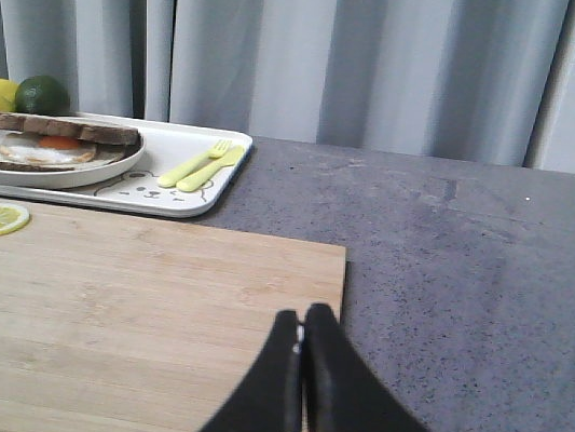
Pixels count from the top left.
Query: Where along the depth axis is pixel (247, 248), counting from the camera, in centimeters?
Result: 45.0
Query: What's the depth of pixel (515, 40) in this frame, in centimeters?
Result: 70.7
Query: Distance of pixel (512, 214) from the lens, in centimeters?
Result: 60.3
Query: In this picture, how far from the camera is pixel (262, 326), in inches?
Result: 14.1
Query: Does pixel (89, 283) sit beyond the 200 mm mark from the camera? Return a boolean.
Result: true
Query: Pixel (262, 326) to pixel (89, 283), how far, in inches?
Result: 5.2
